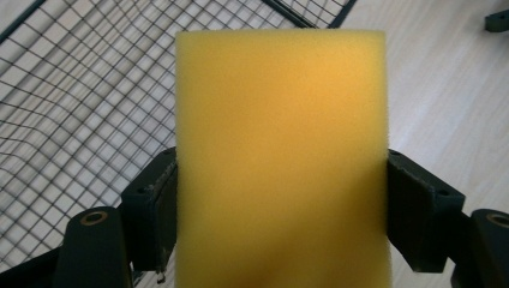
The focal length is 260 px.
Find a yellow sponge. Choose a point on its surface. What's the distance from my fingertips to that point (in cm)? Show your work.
Where the fingertips would meet: at (276, 161), depth: about 11.4 cm
Yellow sponge: at (281, 97), depth: about 7.6 cm
Forward = object depth - fingertip depth = 7.6 - 11.4 = -3.8 cm
Right of the fingertips: about -0.2 cm
Down from the fingertips: about -2.1 cm
Distance = sqrt(forward^2 + right^2 + down^2) = sqrt((-3.8)^2 + (-0.2)^2 + (-2.1)^2) = 4.3 cm
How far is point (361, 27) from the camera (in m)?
0.241
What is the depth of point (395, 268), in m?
0.217
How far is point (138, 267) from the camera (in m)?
0.069
